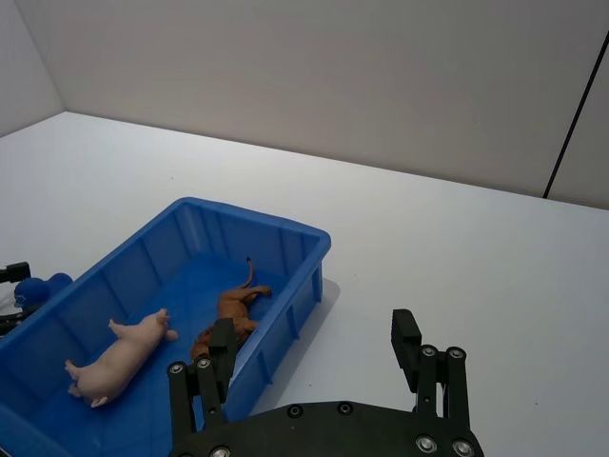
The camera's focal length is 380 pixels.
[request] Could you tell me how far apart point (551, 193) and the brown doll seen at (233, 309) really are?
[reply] 410 mm
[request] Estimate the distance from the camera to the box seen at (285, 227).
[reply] 348 mm
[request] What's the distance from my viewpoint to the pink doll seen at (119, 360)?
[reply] 298 mm
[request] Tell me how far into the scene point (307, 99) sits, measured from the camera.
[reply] 545 mm
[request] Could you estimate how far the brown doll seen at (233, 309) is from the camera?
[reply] 326 mm
